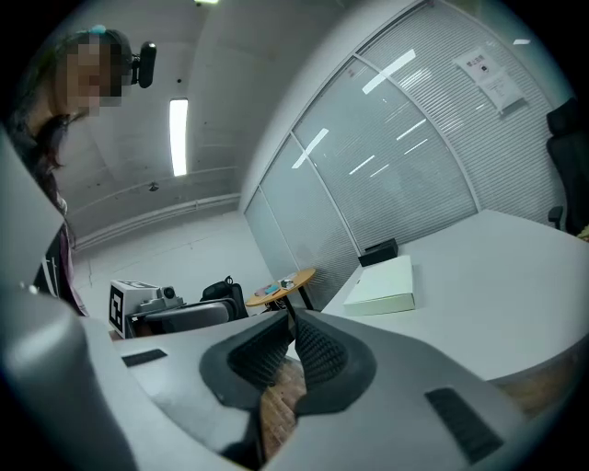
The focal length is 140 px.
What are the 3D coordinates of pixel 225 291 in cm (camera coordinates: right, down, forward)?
(-73.0, 56.4, 133.4)

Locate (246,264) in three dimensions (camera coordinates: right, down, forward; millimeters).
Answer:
(-980, 534, 2689)

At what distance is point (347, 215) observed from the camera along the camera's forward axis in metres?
1.278

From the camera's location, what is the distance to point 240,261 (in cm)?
266.2

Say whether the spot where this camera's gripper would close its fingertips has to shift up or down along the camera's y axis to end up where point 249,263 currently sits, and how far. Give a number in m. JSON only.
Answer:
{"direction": "down", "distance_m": 0.466}

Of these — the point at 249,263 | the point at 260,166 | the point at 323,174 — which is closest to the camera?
the point at 323,174

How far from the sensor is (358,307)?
1.396 ft

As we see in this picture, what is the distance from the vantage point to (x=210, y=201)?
2376mm

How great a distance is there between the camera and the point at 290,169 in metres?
1.604

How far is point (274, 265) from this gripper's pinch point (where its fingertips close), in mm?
2531

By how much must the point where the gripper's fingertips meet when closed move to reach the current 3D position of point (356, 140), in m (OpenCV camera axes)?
(0.523, -0.871, 0.860)

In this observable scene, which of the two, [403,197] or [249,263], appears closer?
[403,197]

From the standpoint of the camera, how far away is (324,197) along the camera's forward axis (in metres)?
1.394

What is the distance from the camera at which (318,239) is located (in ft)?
5.321

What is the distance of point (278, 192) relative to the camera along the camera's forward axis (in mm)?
1891

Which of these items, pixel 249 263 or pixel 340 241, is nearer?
pixel 340 241

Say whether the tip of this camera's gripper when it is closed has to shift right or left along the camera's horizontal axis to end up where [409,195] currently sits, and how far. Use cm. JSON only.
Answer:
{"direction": "right", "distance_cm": 85.4}

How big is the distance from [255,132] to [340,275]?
2.384 meters

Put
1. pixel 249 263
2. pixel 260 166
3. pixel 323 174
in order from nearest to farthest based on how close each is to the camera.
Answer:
pixel 323 174, pixel 260 166, pixel 249 263

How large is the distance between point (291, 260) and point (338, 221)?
1.068 metres

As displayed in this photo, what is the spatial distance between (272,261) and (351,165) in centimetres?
204.9

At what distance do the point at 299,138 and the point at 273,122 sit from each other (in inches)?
21.50

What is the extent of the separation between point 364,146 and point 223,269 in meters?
2.847

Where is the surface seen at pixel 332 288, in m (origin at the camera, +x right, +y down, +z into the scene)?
(0.485, 0.647, 1.693)

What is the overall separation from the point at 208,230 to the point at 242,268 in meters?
1.048

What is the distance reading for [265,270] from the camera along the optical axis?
2793 millimetres

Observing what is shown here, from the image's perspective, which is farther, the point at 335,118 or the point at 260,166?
the point at 260,166
